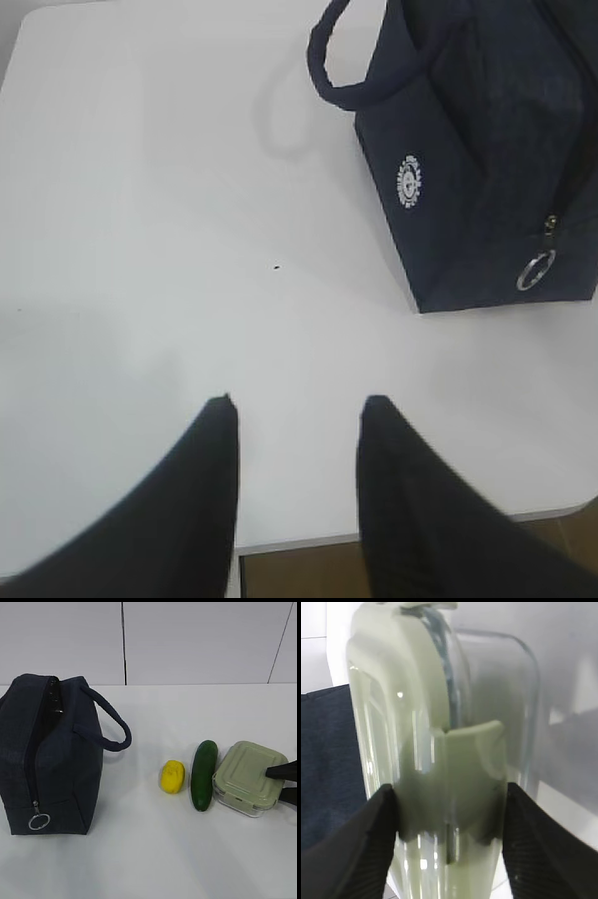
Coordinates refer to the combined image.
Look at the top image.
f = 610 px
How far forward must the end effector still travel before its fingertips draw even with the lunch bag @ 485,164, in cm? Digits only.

20.9

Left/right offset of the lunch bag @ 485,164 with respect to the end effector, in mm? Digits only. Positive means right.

96

